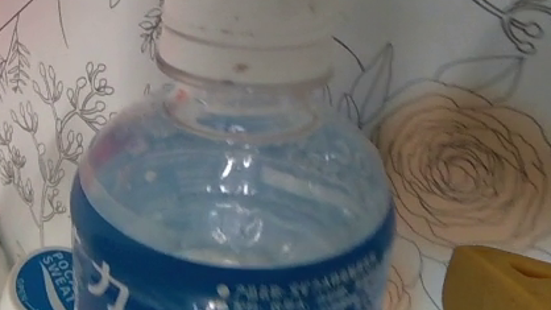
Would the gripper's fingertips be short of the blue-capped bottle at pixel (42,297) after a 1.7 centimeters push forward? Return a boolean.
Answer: true
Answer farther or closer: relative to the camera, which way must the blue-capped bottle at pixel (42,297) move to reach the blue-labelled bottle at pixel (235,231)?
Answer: closer
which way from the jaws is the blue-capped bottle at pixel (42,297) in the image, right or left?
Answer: left
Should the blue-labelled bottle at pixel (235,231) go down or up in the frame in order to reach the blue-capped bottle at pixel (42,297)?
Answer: down
